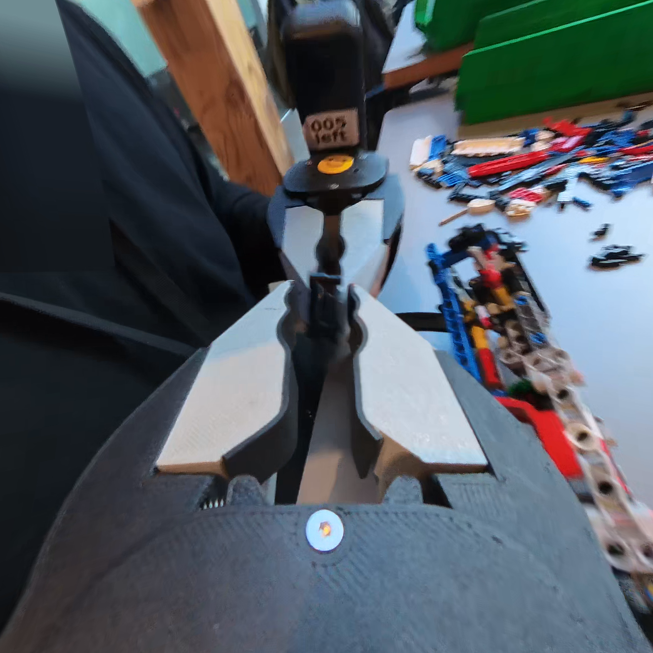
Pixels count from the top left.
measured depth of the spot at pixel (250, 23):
347.1 centimeters
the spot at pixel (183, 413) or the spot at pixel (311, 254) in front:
The spot at pixel (183, 413)
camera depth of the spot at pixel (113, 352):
19.7 centimeters
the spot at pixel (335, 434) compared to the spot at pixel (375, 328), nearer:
The spot at pixel (375, 328)
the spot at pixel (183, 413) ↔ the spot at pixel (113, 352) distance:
16.0 centimeters
